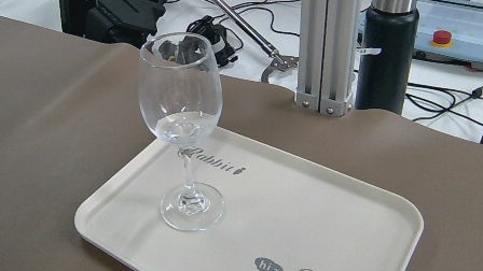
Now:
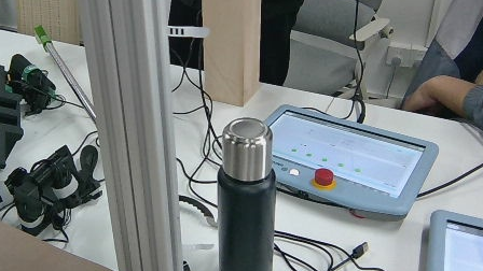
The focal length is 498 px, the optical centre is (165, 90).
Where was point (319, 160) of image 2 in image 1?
[433, 29]
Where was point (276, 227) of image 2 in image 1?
hidden
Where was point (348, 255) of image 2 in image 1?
[469, 94]
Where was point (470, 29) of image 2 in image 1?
out of view
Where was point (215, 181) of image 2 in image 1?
hidden
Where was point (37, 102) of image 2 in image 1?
out of view
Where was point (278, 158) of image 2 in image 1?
hidden
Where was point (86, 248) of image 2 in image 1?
hidden
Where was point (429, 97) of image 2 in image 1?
out of view
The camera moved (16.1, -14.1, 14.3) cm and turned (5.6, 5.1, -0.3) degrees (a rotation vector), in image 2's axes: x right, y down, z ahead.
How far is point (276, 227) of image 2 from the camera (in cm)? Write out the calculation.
Same point in image 1: hidden, so can't triangulate
Estimated depth ≈ 76.3 cm
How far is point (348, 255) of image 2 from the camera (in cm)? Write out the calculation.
Same point in image 1: (469, 94)
Lens distortion: small
Corrected for the turn = (469, 94) rotated by (-5.6, -5.1, 0.3) degrees = (412, 143)
Disparity in y = 143 - 255 = -112 px
Pixels from centre = 143 - 90 = 53 px
Depth = (focal length · move down - pixels from centre · move ahead) / disparity = (498 · (-14.1) - 53 · 14.3) / (-112) = (-7021.8 - 757.9) / (-112) = -7779.7 / (-112) = 69.5 cm
